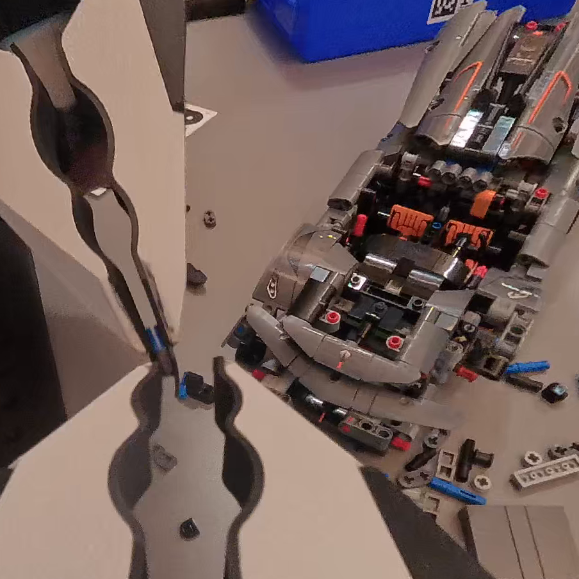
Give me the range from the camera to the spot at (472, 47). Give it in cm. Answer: 37.7 centimetres
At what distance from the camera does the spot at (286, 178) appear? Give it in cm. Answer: 43.2 centimetres
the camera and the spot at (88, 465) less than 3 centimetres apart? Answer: no
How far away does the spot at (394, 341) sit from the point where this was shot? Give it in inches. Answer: 10.2 inches
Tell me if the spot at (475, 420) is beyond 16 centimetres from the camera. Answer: yes
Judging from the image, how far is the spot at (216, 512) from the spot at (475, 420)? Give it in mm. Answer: 140 millimetres
